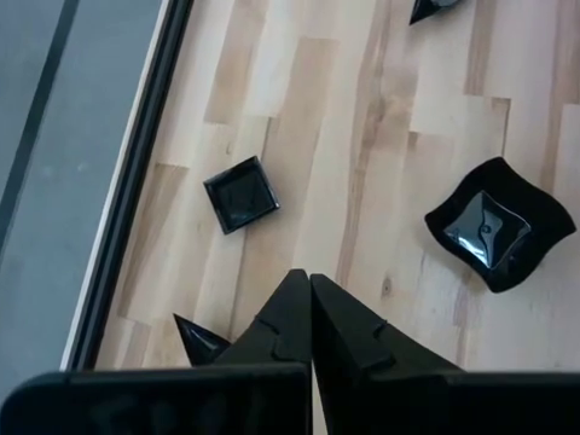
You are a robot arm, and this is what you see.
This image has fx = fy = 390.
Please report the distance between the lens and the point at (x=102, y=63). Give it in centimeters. 153.5 cm
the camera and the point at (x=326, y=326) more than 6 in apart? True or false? False
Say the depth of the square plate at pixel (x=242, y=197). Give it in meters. 0.397 m
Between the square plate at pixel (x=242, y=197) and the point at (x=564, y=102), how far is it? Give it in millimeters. 316 mm
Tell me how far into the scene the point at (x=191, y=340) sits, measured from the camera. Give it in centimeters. 36.6 cm
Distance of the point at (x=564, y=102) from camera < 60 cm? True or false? True
